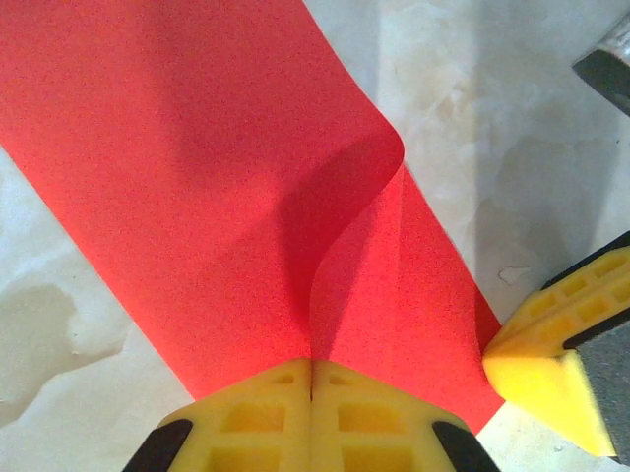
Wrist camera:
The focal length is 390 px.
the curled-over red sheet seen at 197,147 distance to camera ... 4.4 in
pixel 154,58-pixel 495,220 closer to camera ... pixel 154,58
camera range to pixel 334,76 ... 5.0 in
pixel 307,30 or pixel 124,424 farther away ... pixel 307,30
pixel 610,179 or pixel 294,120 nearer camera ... pixel 294,120
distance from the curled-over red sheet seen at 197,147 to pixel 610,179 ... 6.9 in
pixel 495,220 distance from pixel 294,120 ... 3.3 in
